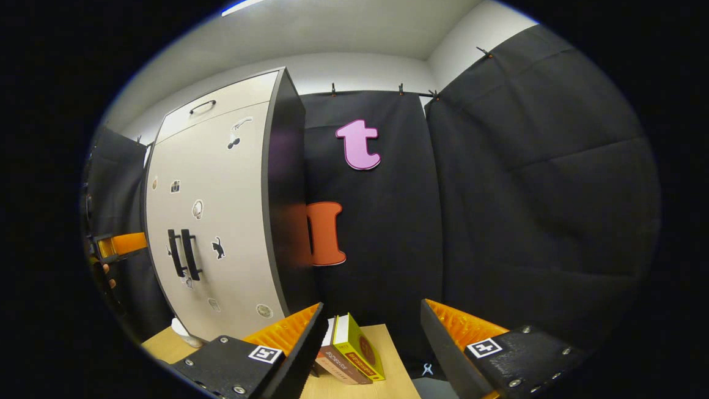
closer: pixel (224, 174) or pixel (415, 305)	pixel (224, 174)
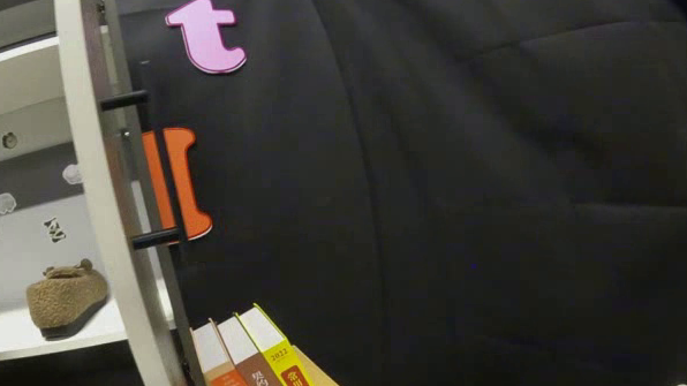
closer: pixel (47, 373) or pixel (453, 292)	pixel (47, 373)
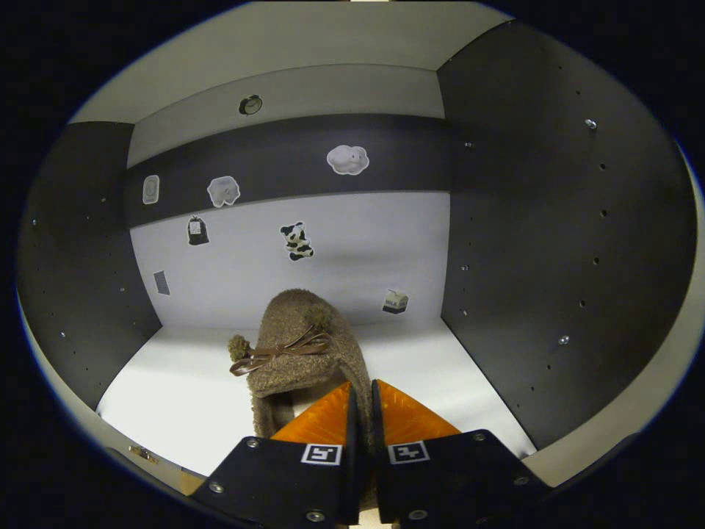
closer: pixel (432, 344) or pixel (532, 396)	pixel (532, 396)
